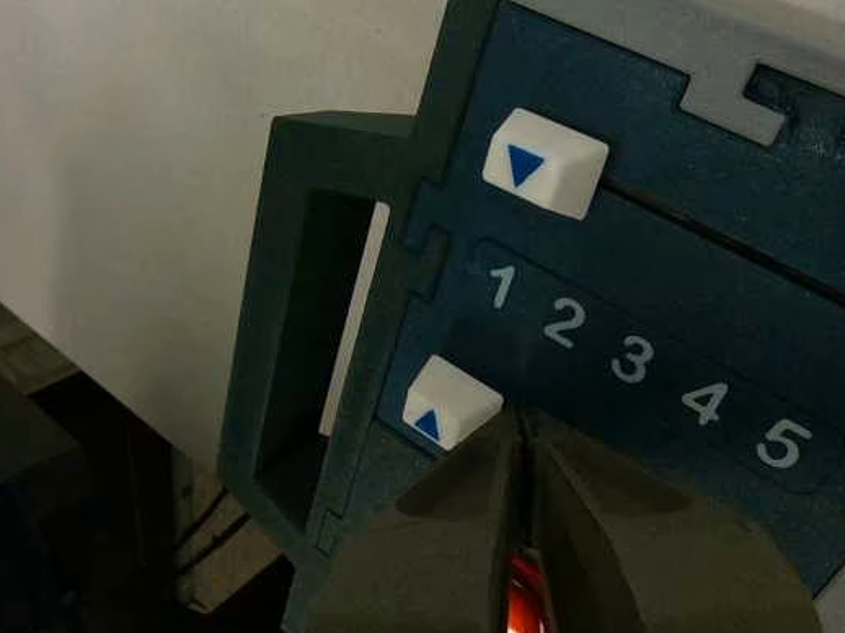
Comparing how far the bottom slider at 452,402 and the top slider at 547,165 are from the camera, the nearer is the top slider.
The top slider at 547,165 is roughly 1.9 cm across.
